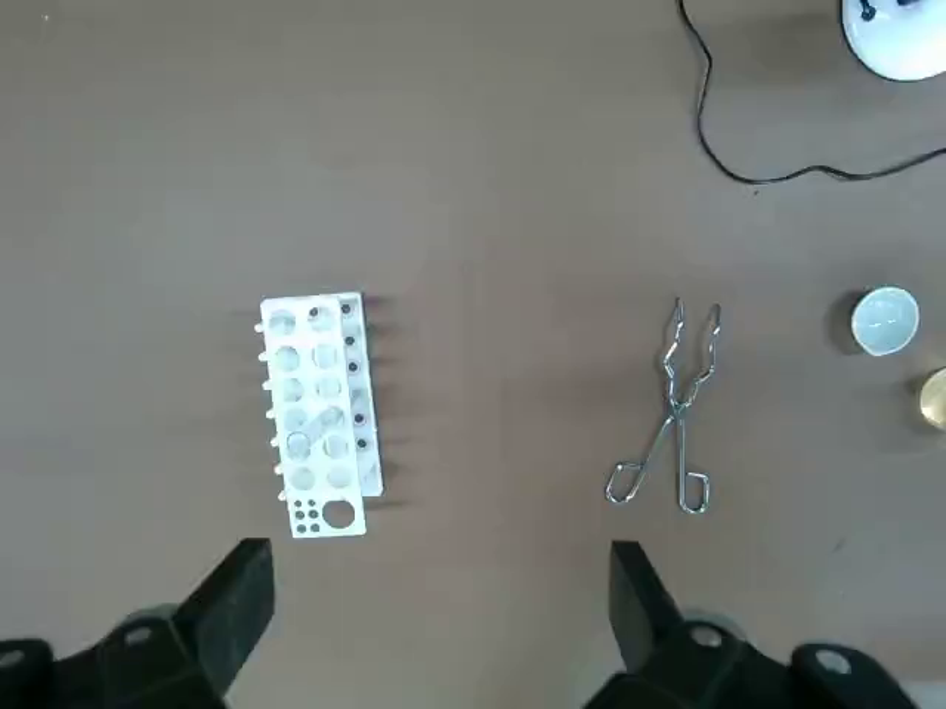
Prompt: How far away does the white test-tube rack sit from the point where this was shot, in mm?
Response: 516 mm

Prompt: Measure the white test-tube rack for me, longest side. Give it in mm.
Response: 223 mm

